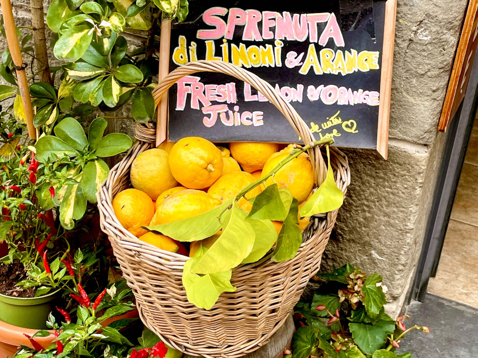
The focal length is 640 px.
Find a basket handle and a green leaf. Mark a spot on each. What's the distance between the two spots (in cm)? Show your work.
Basket handle: at (257, 86), depth: about 107.2 cm
Green leaf: at (193, 225), depth: about 98.4 cm
Difference across the image: about 25.0 cm
Depth difference = 107.2 - 98.4 = 8.8 cm
Straight-line distance = sqrt(difference across the image^2 + depth difference^2) = sqrt(25.0^2 + 8.8^2) = 26.5 cm
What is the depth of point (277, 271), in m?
1.047
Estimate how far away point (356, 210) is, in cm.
142.9
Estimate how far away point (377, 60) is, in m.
1.208
